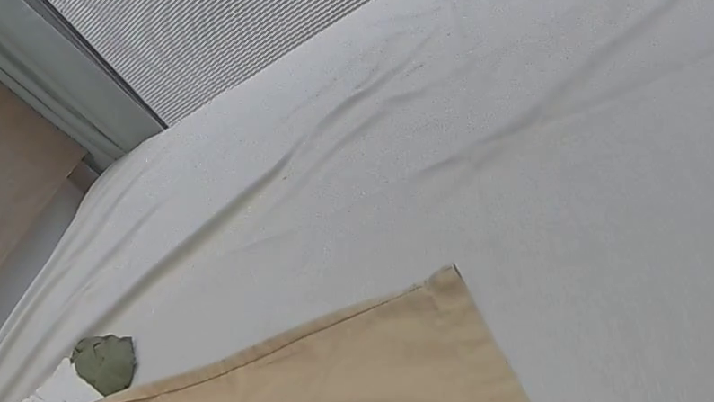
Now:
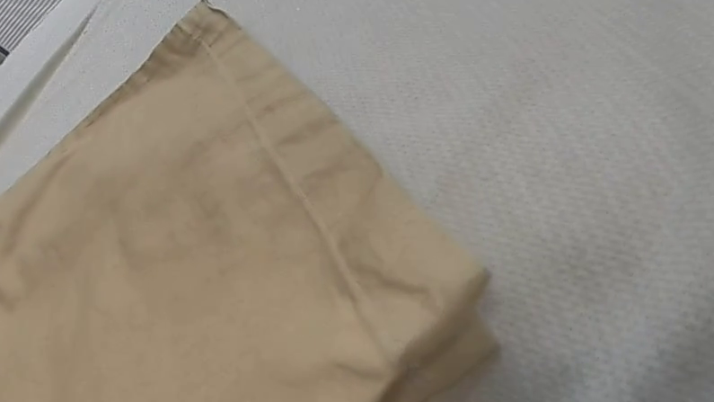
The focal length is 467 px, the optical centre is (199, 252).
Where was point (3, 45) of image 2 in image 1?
[157, 112]
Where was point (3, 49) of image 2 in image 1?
[158, 118]
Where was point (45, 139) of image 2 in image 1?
[256, 292]
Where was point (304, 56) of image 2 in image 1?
[527, 364]
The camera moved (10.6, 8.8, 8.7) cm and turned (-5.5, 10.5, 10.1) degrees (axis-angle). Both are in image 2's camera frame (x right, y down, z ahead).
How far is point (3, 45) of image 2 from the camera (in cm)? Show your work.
Match in image 1: (157, 112)
Lens distortion: too large to triangulate
Depth by eye ≈ 119.7 cm
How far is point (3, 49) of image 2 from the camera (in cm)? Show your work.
Match in image 1: (158, 118)
Lens distortion: too large to triangulate
Depth by eye ≈ 119.7 cm
